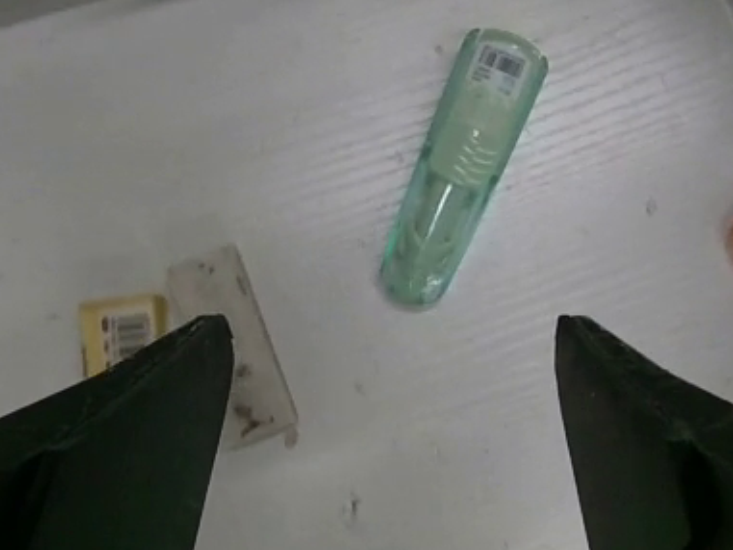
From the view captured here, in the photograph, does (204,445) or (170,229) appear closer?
(204,445)

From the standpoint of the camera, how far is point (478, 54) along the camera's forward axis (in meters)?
0.218

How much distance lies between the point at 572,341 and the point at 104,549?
0.262 feet

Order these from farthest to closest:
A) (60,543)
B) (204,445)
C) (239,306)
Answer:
(239,306), (204,445), (60,543)

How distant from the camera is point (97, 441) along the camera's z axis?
9.3 cm

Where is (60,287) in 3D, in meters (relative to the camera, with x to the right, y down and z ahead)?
(-0.090, 0.003, 0.229)

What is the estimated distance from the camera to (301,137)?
9.11 inches

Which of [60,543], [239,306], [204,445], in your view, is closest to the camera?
[60,543]

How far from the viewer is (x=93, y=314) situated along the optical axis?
216 millimetres

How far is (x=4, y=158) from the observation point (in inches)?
9.16

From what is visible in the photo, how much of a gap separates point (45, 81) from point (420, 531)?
6.96 inches

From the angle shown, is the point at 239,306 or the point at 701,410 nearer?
the point at 701,410

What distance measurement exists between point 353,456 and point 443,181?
0.278 feet

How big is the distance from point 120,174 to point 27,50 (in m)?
0.049

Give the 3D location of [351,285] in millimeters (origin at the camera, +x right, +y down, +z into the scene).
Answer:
(-4, 3, 228)

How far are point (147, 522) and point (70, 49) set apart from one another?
0.174 meters

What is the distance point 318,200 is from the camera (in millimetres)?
230

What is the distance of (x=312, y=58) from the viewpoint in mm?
233

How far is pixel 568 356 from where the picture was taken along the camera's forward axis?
0.136 metres

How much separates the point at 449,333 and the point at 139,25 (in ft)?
0.442

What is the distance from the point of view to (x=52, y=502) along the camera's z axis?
0.083 metres

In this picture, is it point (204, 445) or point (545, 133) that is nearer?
point (204, 445)

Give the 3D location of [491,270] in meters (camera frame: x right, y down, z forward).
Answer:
(0.038, -0.002, 0.227)
